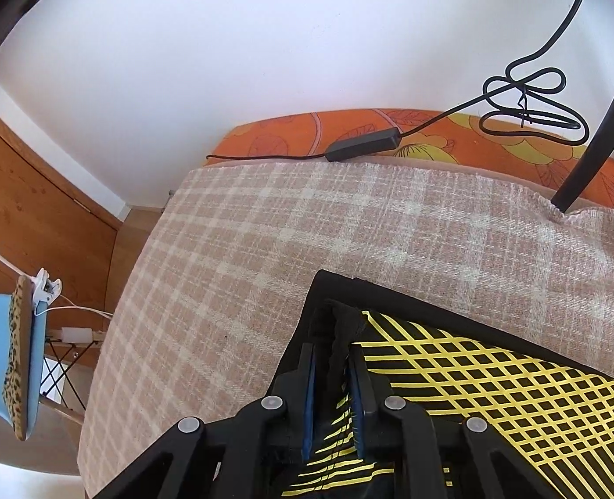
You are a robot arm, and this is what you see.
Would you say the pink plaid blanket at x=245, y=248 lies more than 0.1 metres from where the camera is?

Yes.

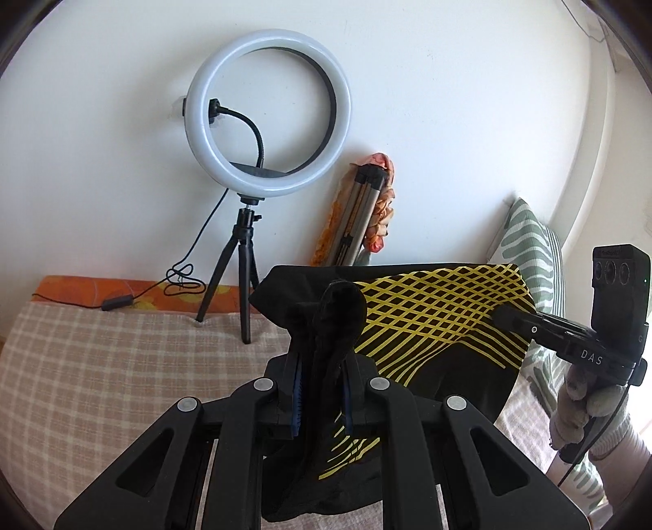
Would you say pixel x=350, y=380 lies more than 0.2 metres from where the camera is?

No.

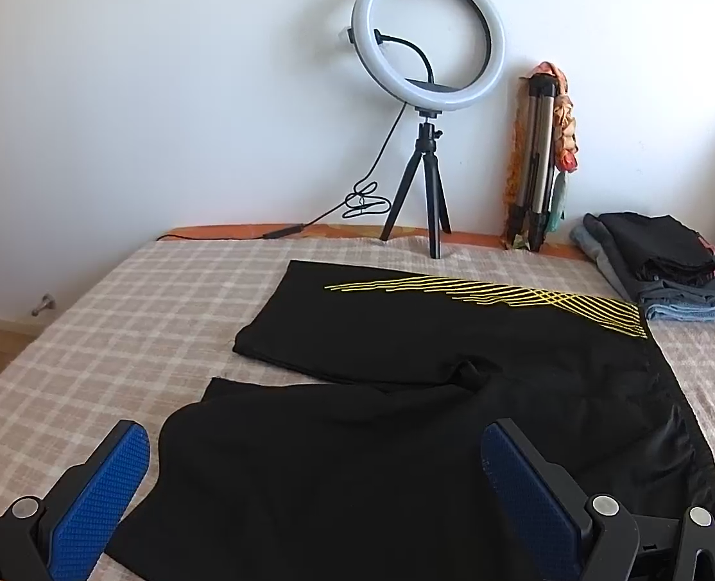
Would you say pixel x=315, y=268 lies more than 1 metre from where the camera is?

No.

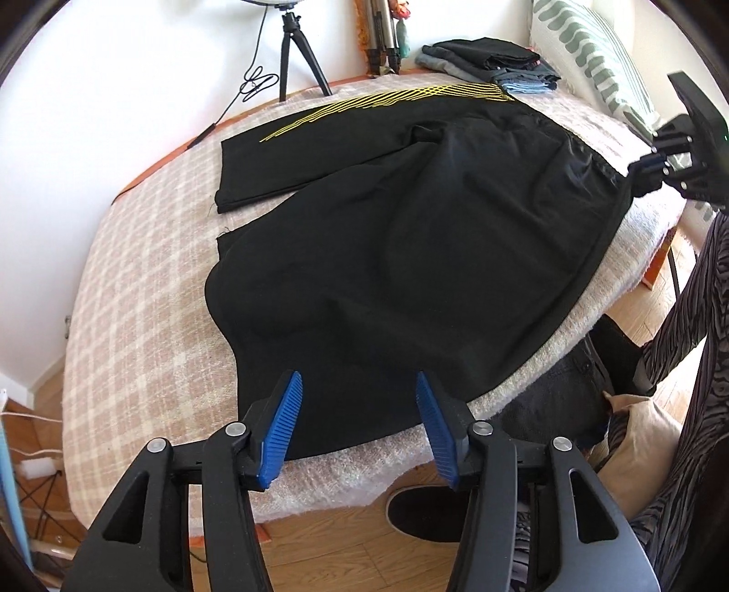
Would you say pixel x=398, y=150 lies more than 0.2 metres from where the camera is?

Yes.

